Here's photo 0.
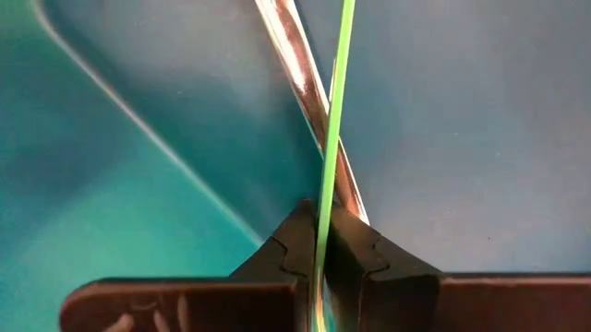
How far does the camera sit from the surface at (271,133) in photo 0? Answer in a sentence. The surface at (271,133) in photo 0 sits about 3.6 inches away.
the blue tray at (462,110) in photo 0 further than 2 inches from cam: Yes
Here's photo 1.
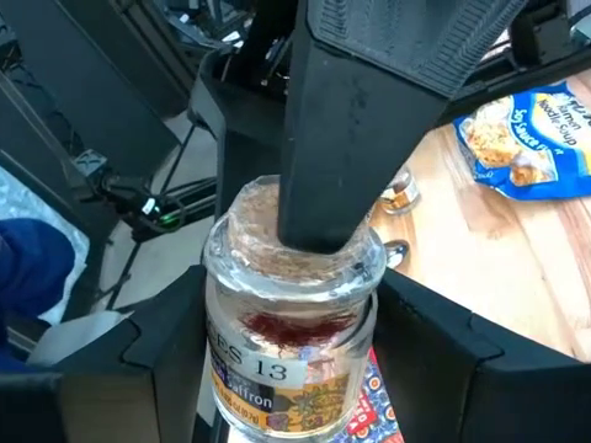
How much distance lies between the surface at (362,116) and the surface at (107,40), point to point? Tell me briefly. About 143.5 inches apart.
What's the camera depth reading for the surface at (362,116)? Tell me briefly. Depth: 2.8 inches.
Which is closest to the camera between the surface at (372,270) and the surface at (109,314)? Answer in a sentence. The surface at (372,270) is closest.
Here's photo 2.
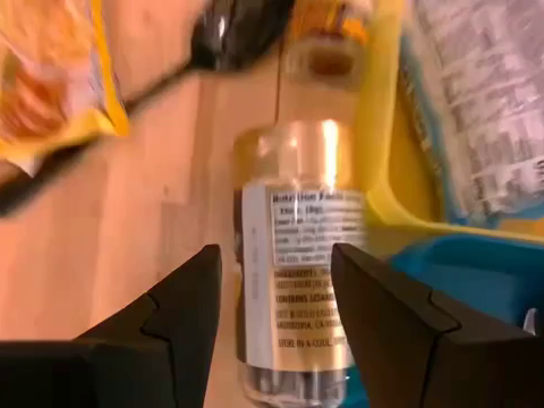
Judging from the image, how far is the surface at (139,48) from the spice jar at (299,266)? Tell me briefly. 6.2 inches
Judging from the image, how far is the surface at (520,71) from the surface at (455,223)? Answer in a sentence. They're about 2.9 inches apart.
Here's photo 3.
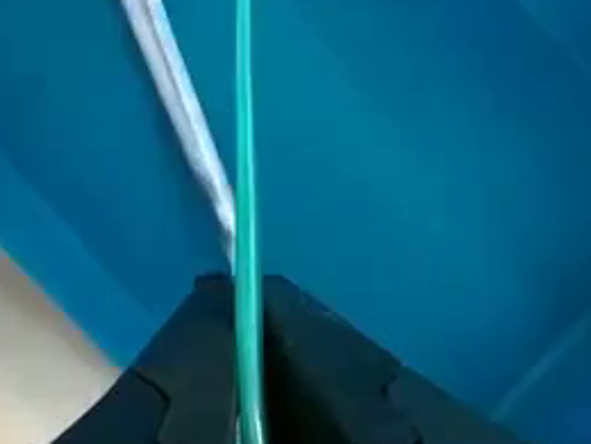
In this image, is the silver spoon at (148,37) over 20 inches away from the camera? No
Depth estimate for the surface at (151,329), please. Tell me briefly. 8.8 inches from the camera.
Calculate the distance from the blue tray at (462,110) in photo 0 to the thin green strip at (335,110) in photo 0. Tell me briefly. Best guess: 1.6 inches.
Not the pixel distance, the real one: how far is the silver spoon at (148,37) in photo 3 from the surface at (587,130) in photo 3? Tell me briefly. approx 6.0 inches
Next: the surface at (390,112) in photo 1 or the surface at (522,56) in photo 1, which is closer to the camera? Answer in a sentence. The surface at (390,112) in photo 1 is nearer.
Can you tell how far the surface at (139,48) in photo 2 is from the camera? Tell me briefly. Roughly 8.1 inches from the viewpoint.
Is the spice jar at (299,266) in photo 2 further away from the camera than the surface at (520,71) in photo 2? No
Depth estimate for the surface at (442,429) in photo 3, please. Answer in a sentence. The camera is 2.7 inches from the surface at (442,429) in photo 3.
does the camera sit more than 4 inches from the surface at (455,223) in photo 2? Yes
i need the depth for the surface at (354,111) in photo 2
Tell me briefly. About 8.4 inches.
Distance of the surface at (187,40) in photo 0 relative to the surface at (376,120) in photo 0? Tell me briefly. Close to 2.4 inches.
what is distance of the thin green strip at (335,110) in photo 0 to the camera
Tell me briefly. Looks like 3.3 inches.
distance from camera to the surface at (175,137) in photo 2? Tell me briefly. About 7.9 inches.
